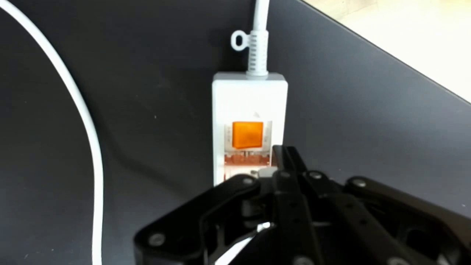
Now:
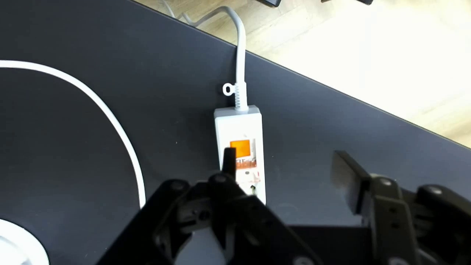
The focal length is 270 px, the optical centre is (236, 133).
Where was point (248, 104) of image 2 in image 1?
[269, 69]
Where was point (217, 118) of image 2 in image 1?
[216, 82]
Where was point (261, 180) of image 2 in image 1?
hidden
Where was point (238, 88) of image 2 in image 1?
[255, 39]
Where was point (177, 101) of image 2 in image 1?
[161, 53]
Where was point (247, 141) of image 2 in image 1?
[259, 124]
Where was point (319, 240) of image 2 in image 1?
on the gripper
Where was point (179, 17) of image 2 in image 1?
out of view
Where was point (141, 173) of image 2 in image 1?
[102, 156]
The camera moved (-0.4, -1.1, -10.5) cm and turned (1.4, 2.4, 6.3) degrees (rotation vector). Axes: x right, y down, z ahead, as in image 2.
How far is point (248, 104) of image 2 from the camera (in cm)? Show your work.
In image 1: (269, 69)
Lens distortion: small
Without the rotation = (269, 69) rotated by (-1.4, -2.4, -6.3) degrees = (251, 74)
Shift in y = 74 - 104 = -30 px
Pixels from centre = 74 - 133 = -59 px
Depth = (focal length · move down - pixels from centre · move ahead) / shift = (270 · (-1.1) - (-59) · (-10.5)) / (-30) = (-297 - 619.5) / (-30) = -916.5 / (-30) = 30.6 cm
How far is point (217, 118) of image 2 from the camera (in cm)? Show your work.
In image 1: (216, 82)
Lens distortion: small
Without the rotation = (216, 82) rotated by (-1.4, -2.4, -6.3) degrees = (200, 92)
Shift in y = 92 - 118 = -26 px
Pixels from centre = 92 - 133 = -41 px
Depth = (focal length · move down - pixels from centre · move ahead) / shift = (270 · (-1.1) - (-41) · (-10.5)) / (-26) = (-297 - 430.5) / (-26) = -727.5 / (-26) = 28.0 cm
